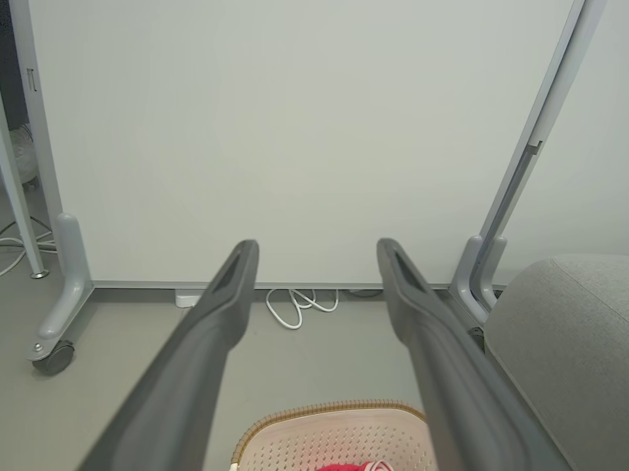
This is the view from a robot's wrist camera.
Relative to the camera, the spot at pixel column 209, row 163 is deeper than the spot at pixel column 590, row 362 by 20cm.
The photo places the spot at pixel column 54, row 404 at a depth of 56cm.
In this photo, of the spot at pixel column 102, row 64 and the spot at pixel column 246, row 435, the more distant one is the spot at pixel column 102, row 64.
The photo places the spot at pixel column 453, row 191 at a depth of 75cm.
